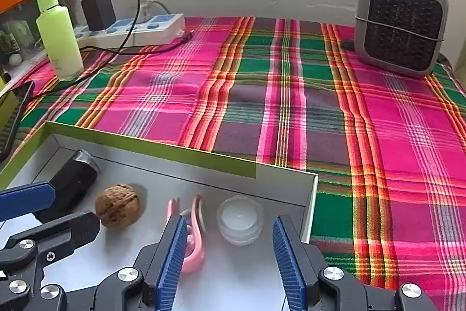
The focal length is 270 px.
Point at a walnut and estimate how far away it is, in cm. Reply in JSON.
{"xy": [118, 205], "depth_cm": 15.8}
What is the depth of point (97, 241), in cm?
16.6
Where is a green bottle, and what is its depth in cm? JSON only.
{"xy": [59, 37], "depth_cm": 29.2}
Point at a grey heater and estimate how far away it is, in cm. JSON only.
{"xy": [400, 22], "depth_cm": 24.0}
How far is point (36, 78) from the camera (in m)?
0.367
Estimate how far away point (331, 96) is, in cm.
25.9
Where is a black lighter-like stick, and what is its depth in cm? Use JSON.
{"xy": [77, 175], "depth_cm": 18.1}
